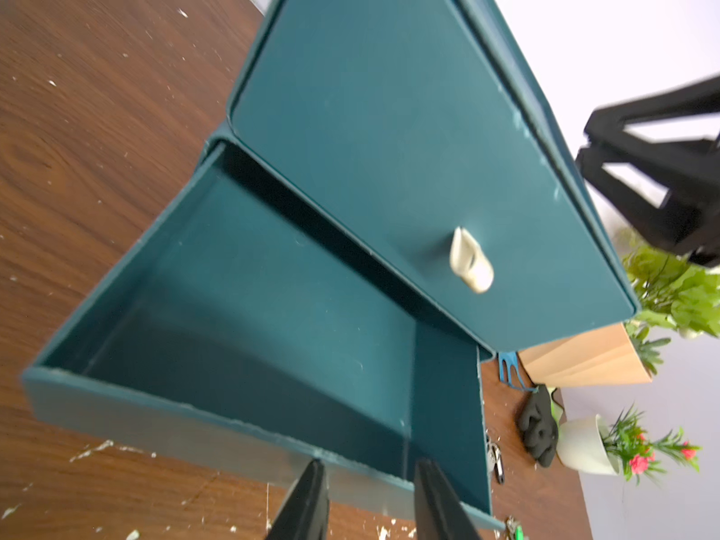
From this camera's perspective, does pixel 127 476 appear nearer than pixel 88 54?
Yes

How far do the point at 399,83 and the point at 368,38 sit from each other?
0.043 ft

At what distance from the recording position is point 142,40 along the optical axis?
0.29m

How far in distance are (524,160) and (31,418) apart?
24.9 cm

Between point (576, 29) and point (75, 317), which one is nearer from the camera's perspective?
point (75, 317)

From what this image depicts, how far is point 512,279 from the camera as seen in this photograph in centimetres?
13.9

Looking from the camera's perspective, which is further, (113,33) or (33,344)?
(113,33)

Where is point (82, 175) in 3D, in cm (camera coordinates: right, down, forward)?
(-18.7, -5.9, 21.5)

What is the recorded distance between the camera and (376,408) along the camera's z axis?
0.597 ft

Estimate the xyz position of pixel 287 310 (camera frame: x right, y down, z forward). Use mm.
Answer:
(-39, 22, 166)

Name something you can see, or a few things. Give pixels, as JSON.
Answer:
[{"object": "green tag", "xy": [518, 533]}]

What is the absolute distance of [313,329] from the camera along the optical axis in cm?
17.3

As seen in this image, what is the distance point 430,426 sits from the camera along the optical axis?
188 millimetres

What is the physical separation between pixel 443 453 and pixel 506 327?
0.263ft

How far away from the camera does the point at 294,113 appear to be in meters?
0.10

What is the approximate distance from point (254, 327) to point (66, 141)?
19.4 centimetres

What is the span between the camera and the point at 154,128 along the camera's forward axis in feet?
0.87

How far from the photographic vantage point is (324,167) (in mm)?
115
